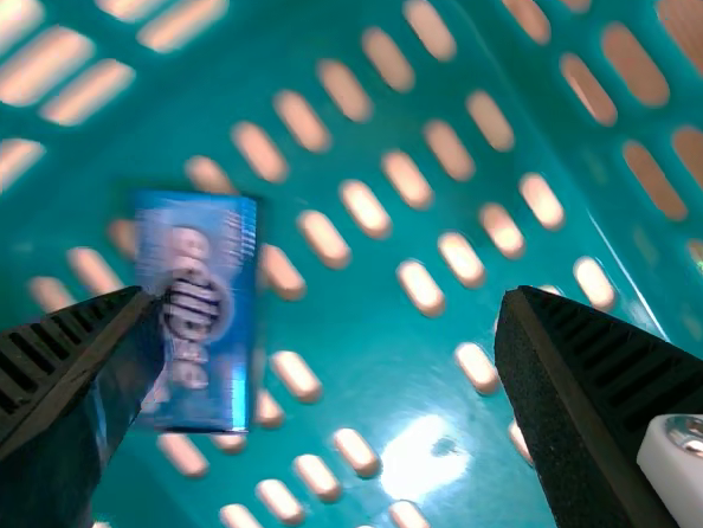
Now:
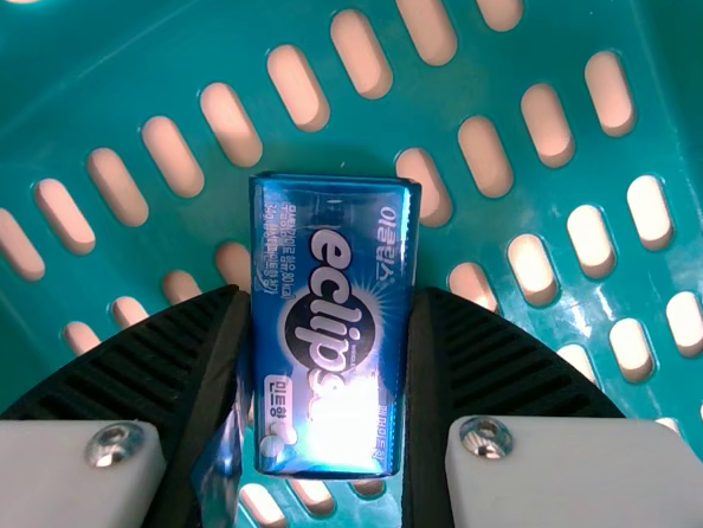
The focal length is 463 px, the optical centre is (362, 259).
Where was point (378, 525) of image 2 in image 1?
[381, 502]
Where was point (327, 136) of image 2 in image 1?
[288, 184]
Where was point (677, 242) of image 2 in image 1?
[570, 222]
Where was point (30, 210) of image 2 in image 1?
[68, 274]
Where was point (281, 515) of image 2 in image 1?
[297, 506]
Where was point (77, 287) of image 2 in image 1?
hidden
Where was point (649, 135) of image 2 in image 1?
[527, 146]
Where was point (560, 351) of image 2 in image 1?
hidden
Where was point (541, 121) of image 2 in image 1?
[445, 148]
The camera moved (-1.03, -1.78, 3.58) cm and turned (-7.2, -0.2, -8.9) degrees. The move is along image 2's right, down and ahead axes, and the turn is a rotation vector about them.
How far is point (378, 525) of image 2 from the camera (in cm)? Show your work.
Same point in image 1: (381, 502)
Lens distortion: small
Corrected for the turn = (381, 502) rotated by (7.2, 0.2, 8.9) degrees = (350, 432)
Disparity in y = 432 - 525 = -93 px
Pixels from centre = 432 - 259 = 173 px
Depth = (focal length × move down - pixels from centre × move ahead) / disparity = (463 × (-1.78) - 173 × 3.58) / (-93) = (-824.14 - 619.34) / (-93) = -1443.48 / (-93) = 15.5 cm
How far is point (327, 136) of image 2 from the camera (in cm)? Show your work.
Same point in image 1: (288, 184)
Lens distortion: small
Corrected for the turn = (288, 184) rotated by (7.2, 0.2, 8.9) degrees = (305, 112)
Disparity in y = 112 - 136 = -24 px
Pixels from centre = 112 - 259 = -147 px
Depth = (focal length × move down - pixels from centre × move ahead) / disparity = (463 × (-1.78) - (-147) × 3.58) / (-24) = (-824.14 - (-526.26)) / (-24) = -297.88 / (-24) = 12.4 cm
